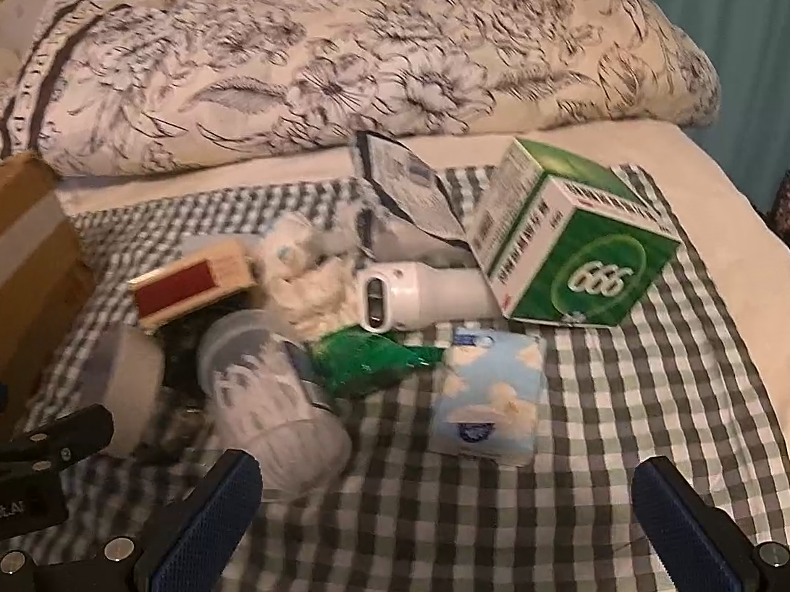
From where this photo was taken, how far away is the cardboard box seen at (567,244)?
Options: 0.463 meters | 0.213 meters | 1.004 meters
0.213 meters
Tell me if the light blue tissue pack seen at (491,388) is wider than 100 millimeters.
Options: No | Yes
No
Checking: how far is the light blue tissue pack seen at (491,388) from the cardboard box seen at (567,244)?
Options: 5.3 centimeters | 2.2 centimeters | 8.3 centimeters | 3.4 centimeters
8.3 centimeters
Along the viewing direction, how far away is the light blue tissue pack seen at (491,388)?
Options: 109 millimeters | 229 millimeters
229 millimeters
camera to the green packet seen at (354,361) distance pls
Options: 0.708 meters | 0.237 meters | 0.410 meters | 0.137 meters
0.237 meters
